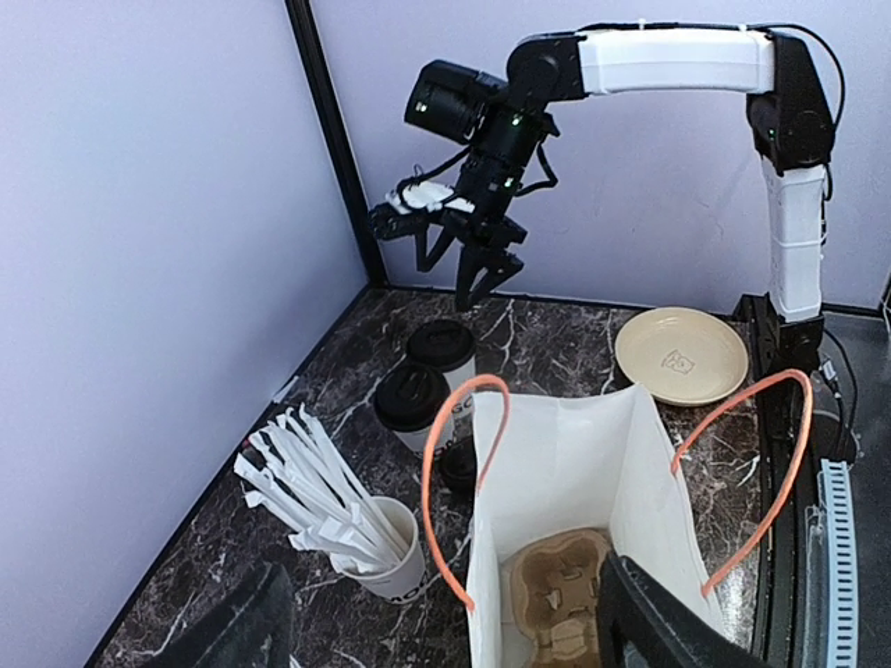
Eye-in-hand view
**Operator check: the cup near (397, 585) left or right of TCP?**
Left.

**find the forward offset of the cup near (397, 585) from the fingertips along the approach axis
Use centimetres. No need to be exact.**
22 cm.

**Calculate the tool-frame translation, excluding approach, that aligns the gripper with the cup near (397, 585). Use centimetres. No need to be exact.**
4 cm left and 29 cm down.

